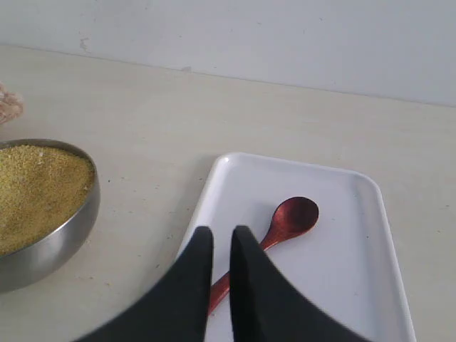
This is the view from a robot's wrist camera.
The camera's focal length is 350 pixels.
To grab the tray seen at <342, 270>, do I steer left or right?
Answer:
Right
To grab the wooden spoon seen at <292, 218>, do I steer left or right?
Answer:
Right
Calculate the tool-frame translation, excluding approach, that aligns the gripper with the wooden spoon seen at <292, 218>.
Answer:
70 millimeters right and 113 millimeters down
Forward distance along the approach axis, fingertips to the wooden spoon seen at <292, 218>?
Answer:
About 212 millimeters
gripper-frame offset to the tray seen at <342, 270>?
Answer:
110 millimeters right, 143 millimeters down and 168 millimeters forward
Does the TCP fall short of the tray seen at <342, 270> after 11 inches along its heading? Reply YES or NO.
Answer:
NO
